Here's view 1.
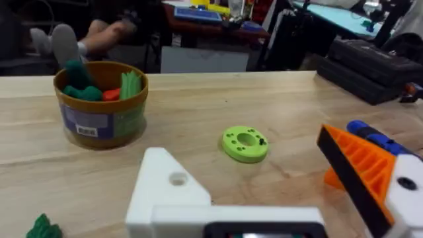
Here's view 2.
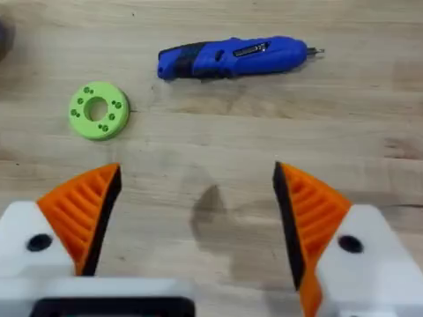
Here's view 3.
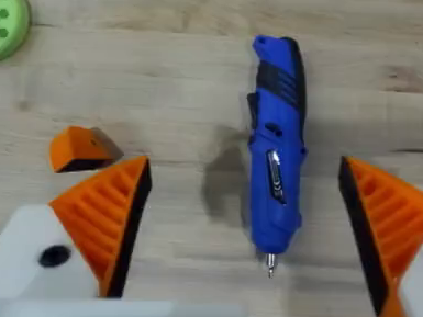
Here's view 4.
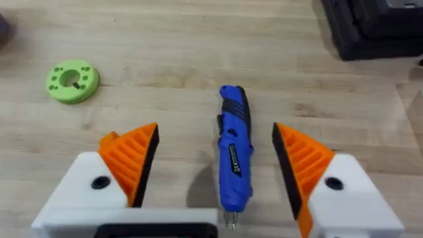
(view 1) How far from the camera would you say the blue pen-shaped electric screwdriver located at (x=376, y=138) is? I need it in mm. about 519 mm
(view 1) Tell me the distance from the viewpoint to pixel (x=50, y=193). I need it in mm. about 321 mm
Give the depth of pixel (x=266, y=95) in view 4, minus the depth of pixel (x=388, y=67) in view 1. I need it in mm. -240 mm
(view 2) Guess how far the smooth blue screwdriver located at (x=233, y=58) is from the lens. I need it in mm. about 433 mm
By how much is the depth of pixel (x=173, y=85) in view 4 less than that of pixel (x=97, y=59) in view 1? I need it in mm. 1075 mm
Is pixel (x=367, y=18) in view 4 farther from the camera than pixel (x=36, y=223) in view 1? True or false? true
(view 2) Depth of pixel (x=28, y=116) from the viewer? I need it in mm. about 491 mm
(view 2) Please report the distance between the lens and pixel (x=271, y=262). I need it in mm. about 424 mm
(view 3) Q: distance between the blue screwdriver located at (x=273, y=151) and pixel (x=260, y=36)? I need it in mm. about 111 mm
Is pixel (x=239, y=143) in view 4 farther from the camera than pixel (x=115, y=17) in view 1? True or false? false
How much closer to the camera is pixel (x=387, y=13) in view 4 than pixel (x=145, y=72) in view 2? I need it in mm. 120 mm
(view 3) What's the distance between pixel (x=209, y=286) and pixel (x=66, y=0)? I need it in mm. about 329 mm
